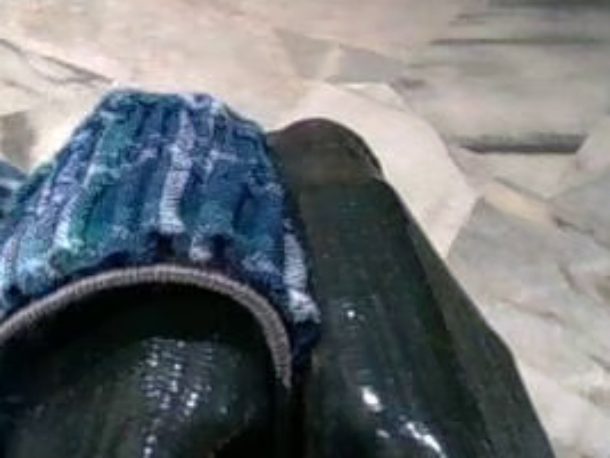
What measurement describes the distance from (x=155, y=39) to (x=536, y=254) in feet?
2.23

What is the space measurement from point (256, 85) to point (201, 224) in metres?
1.41

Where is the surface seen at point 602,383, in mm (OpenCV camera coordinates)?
(343, 178, 1151)

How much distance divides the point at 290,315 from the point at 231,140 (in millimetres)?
20

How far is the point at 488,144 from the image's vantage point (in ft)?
4.73

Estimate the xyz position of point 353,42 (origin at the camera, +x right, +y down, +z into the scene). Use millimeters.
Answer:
(83, -323, 1590)

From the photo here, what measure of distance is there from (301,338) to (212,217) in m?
0.01

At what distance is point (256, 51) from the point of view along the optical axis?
4.978ft

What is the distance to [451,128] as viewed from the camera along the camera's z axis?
1455mm

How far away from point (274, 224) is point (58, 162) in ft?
0.07

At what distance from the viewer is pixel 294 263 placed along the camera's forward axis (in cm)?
6.7

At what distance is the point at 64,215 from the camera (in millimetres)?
66

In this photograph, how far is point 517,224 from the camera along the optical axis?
132.4cm

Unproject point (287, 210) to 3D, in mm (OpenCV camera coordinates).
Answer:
(-1, -1, 72)

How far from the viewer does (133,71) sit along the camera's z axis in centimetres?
141.6

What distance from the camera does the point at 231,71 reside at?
146.3 cm

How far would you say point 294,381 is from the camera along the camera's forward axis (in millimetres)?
63
